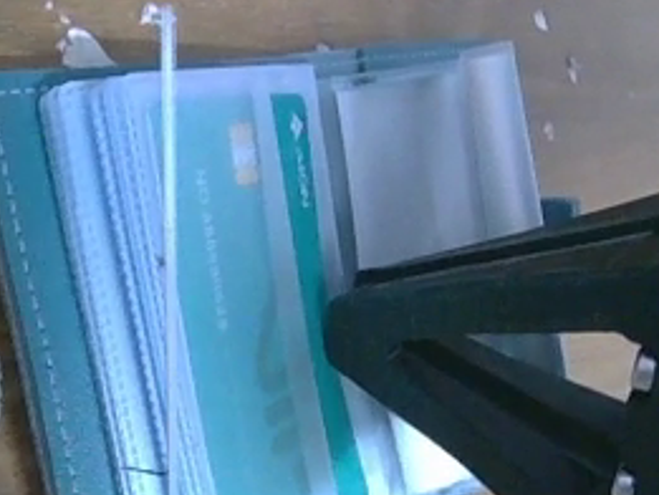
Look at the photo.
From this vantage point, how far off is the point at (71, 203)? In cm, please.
14.9 cm

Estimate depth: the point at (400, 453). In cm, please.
21.0 cm

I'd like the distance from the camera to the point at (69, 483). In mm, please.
146 mm

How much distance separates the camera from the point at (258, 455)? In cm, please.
17.2 cm

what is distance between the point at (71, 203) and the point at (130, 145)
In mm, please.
14 mm

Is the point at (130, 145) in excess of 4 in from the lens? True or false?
True

